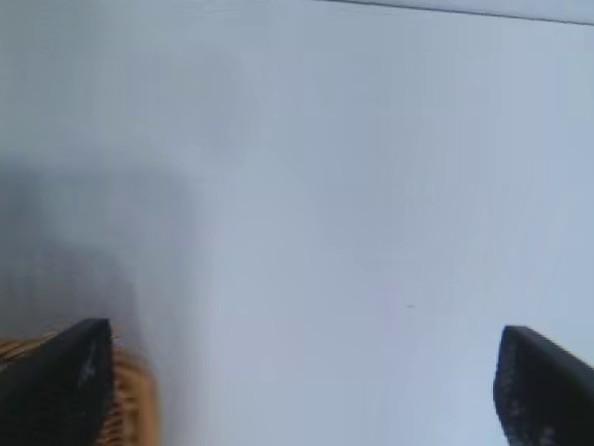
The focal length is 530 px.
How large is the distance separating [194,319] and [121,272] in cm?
5.4

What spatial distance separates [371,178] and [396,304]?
0.082m

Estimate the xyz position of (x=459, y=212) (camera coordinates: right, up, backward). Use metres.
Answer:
(0.105, 0.007, -0.339)

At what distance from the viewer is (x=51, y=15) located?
0.343 m

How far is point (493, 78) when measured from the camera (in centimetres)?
34.7

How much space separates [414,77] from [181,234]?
0.182 m

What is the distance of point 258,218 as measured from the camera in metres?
0.336

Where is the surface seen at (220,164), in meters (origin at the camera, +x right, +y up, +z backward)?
(-0.049, 0.038, -0.338)

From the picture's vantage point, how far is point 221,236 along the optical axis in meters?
0.335

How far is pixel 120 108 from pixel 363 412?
0.245m

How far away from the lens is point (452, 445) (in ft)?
1.074

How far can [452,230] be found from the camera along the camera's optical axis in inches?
13.27

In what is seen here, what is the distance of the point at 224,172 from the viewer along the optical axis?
338 mm

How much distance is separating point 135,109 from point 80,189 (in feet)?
0.199

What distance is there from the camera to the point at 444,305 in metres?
0.333

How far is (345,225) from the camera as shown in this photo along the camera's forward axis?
1.102 feet

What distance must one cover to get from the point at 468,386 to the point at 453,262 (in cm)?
7.8

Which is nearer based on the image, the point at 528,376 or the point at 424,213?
the point at 528,376

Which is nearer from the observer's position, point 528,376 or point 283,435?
point 528,376

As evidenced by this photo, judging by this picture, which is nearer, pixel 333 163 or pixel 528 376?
pixel 528 376

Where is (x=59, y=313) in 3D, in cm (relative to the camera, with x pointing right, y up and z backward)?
(-14.6, -5.6, -33.0)
